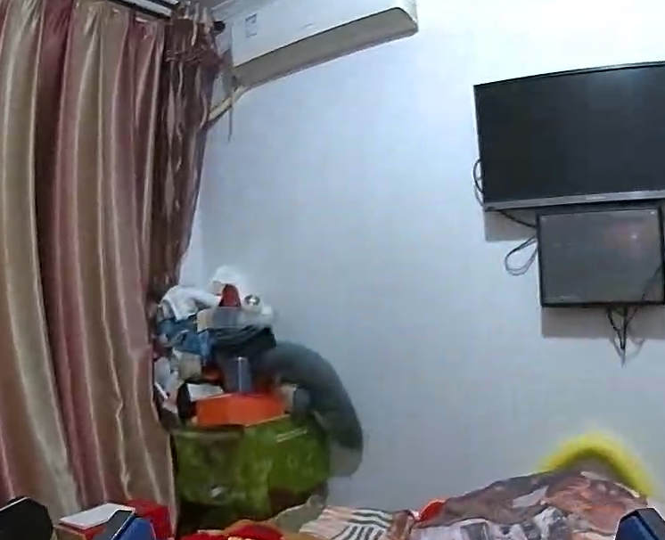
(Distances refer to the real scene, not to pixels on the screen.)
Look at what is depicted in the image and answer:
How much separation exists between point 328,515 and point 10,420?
1087 millimetres

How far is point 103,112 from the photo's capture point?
2.050m

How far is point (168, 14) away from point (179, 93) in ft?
1.502

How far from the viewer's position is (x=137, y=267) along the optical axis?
2087 millimetres

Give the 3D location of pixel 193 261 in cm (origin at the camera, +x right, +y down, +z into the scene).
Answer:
(-64.0, -4.9, 248.5)

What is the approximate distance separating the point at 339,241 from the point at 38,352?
1174 mm

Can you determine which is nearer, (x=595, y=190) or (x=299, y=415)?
(x=595, y=190)

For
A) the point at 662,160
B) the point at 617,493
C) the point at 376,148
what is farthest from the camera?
the point at 376,148

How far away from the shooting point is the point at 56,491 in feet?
5.195

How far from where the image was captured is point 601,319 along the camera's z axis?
1538 mm

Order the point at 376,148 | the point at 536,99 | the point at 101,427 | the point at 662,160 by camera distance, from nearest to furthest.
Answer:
the point at 662,160 → the point at 536,99 → the point at 101,427 → the point at 376,148

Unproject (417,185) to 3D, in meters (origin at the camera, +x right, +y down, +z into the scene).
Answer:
(0.297, -0.302, 1.917)

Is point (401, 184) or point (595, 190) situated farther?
point (401, 184)

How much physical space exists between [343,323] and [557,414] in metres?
0.855

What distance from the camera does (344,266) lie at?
2066 mm

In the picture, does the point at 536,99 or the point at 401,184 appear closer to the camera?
the point at 536,99

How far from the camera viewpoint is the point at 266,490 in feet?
5.669

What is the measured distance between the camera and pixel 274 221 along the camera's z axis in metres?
2.274

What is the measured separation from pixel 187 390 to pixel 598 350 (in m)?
1.417

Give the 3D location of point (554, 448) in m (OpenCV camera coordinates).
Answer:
(0.716, 0.565, 1.593)

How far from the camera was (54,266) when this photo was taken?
1815 millimetres

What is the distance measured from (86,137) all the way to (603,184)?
1.861 metres

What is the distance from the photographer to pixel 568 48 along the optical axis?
161.8 centimetres
